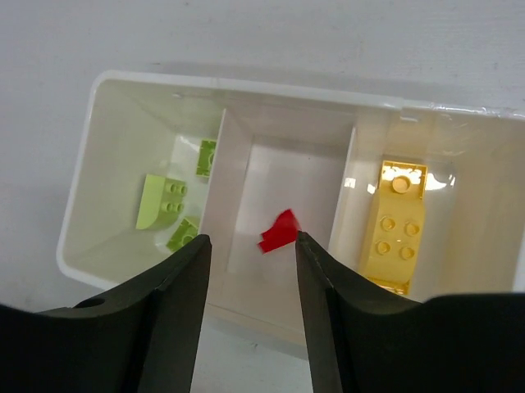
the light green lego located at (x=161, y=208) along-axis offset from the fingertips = 8.5 cm
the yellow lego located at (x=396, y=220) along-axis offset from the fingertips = 4.5 cm
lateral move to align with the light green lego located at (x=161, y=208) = left: 7.9 cm
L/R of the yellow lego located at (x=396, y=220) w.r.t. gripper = right
